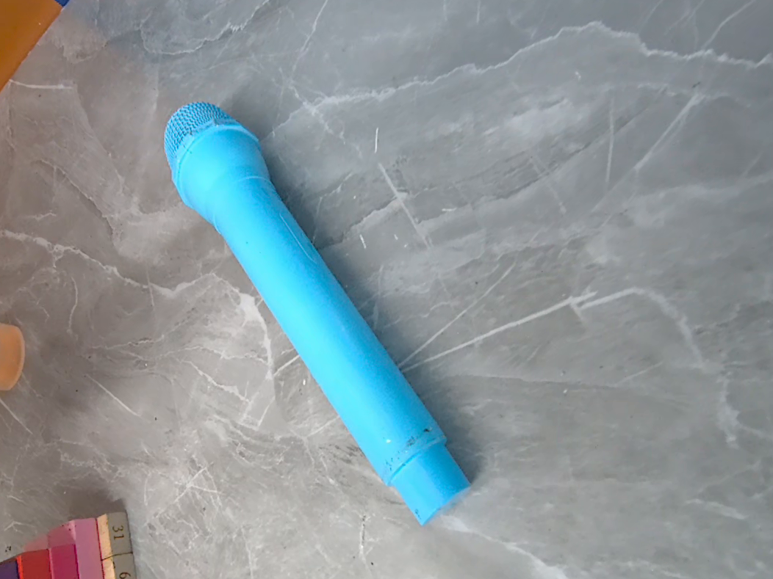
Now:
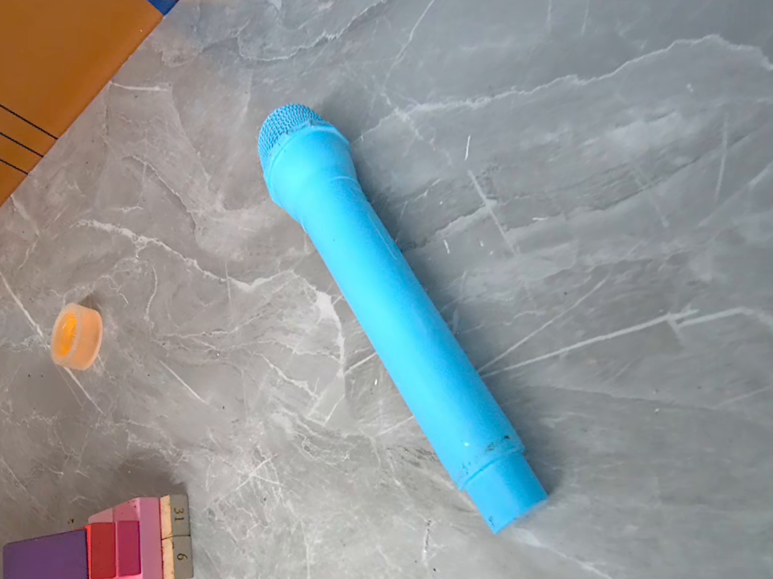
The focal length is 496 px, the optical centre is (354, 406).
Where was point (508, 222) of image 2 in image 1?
[420, 214]
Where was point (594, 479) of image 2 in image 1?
[513, 462]
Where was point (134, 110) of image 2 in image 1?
[39, 110]
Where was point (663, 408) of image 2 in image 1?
[571, 389]
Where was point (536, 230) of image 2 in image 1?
[446, 220]
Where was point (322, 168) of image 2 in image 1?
[231, 168]
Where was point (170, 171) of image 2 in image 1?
[81, 174]
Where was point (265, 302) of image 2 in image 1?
[189, 307]
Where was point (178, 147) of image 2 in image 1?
[88, 148]
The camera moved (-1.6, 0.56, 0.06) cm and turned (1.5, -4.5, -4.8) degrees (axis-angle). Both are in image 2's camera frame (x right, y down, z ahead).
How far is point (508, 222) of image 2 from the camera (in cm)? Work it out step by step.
Match in image 1: (420, 214)
Lens distortion: small, but non-square pixels can throw off triangulation
Depth ≈ 22.7 cm
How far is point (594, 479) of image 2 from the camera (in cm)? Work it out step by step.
Match in image 1: (513, 462)
Lens distortion: small
Corrected for the turn = (513, 462) rotated by (-1.5, 4.5, 4.8) degrees = (552, 492)
Shift in x = 552 - 594 = -42 px
Pixels from centre = 552 - 354 = 198 px
Depth = (focal length · move right - pixels from centre · move ahead) / shift = (496 · (-1.6) - 198 · 0.06) / (-42) = (-793.6 - 11.88) / (-42) = -805.48 / (-42) = 19.2 cm
